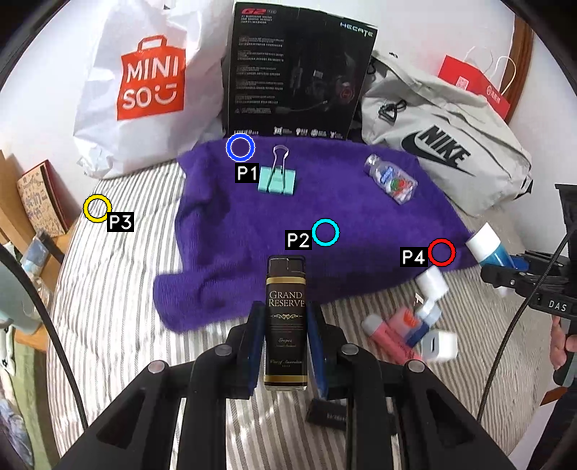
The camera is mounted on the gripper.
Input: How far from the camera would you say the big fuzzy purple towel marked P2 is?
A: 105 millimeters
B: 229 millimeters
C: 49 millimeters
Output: B
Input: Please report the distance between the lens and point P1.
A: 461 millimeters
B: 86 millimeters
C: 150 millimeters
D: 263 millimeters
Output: D
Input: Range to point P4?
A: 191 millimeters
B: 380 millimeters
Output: A
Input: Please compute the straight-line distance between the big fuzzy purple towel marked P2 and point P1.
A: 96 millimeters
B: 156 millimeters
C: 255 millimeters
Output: B
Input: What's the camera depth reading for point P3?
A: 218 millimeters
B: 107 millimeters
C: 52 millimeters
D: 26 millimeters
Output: A
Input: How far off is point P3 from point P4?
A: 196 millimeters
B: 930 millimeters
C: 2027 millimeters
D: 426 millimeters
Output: D
